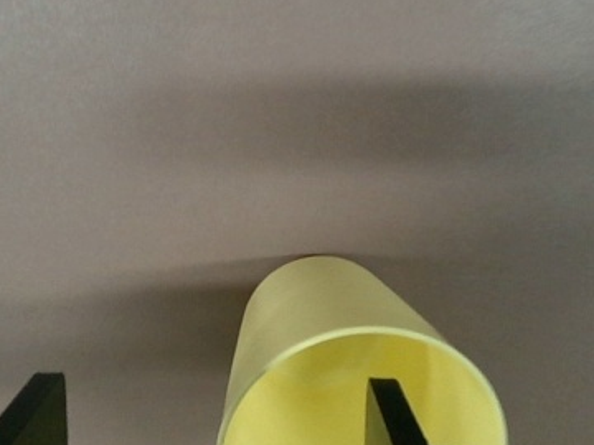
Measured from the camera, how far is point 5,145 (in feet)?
0.702

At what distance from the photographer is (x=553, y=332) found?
10.25 inches

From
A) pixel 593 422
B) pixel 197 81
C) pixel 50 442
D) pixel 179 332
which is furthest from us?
pixel 593 422

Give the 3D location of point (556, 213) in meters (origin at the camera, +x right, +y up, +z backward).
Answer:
(0.097, 0.004, -0.246)

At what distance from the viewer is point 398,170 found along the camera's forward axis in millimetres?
234

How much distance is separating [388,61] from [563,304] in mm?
118

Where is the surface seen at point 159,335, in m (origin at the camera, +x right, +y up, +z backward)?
(-0.052, -0.042, -0.241)

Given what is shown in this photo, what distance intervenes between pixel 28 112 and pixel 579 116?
0.644ft

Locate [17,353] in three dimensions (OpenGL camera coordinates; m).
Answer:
(-0.105, -0.049, -0.236)

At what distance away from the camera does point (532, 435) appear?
0.273m

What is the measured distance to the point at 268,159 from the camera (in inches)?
8.93

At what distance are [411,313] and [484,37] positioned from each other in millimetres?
103

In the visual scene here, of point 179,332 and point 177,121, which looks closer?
point 177,121

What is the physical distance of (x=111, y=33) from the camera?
0.208 metres

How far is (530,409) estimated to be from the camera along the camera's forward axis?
26.9cm

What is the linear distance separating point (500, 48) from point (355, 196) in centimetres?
7.3

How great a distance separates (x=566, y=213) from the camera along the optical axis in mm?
247

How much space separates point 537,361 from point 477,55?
0.407 feet

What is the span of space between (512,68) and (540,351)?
0.370 ft

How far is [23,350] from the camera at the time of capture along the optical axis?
0.774 ft

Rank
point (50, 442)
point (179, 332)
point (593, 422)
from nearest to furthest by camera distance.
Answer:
point (50, 442), point (179, 332), point (593, 422)

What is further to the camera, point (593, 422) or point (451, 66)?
point (593, 422)

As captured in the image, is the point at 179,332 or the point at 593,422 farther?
the point at 593,422
